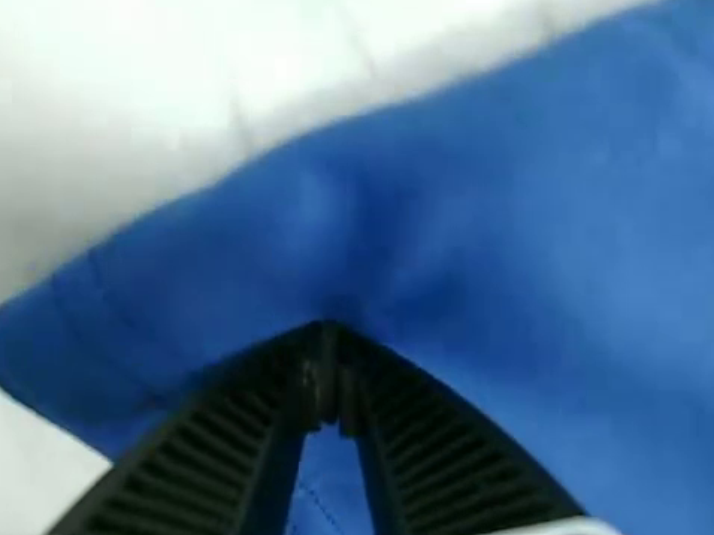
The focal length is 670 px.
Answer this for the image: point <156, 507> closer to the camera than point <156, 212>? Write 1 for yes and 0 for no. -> 1
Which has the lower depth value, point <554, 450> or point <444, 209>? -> point <444, 209>
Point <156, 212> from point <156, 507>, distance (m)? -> approx. 0.050 m
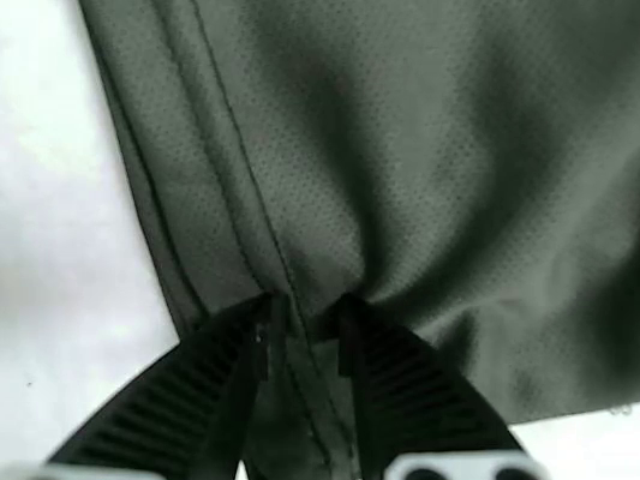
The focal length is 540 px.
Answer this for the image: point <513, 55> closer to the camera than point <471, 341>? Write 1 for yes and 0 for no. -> 1
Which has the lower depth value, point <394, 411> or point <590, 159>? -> point <394, 411>
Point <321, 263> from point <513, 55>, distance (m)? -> approx. 0.058 m
